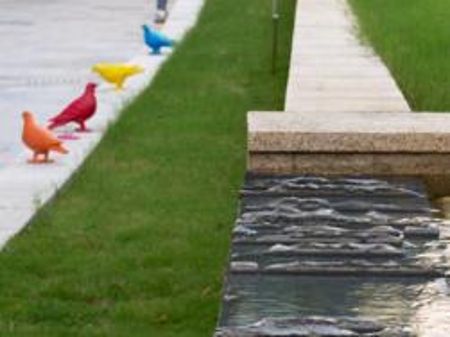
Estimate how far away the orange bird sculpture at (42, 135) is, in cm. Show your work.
Endpoints: (24, 110), (48, 162)
Real size ≈ 33.6 cm
Apparent size = √((48 − 24)² + (162 − 110)²) = 57 px
Focal length ≈ 1880 px
Depth = focal length × real size / apparent size = 1880 × 33.6 / 57 = 1108.2 cm
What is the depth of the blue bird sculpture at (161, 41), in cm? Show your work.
Endpoints: (142, 25), (175, 44)
Real size ≈ 33.7 cm
Apparent size = √((175 − 142)² + (44 − 25)²) = 38 px
Depth = focal length × real size / apparent size = 1880 × 33.7 / 38 = 1667.3 cm
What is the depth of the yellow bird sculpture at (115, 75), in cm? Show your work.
Endpoints: (92, 69), (143, 69)
Real size ≈ 39.4 cm
Apparent size = 143 − 92 = 51 px
Depth = focal length × real size / apparent size = 1880 × 39.4 / 51 = 1452.4 cm
